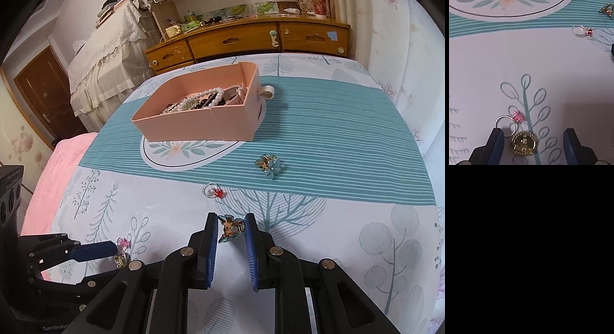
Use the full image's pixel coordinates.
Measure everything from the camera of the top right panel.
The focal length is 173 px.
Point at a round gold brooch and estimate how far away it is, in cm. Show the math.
Position in the image: (524, 143)
Opposite edges: (511, 143), (537, 143)
Span in pixels = 537 - 511 = 26 px
Physical span ≈ 2.0 cm
Distance from the camera = focal length × physical span / span in pixels = 173 × 2.0 / 26 = 13.3 cm
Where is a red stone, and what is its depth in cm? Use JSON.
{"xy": [582, 31], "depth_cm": 17.7}
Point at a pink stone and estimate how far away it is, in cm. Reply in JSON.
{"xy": [510, 122], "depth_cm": 13.3}
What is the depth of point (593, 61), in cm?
16.5
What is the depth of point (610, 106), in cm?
15.1
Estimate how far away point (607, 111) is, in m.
0.149
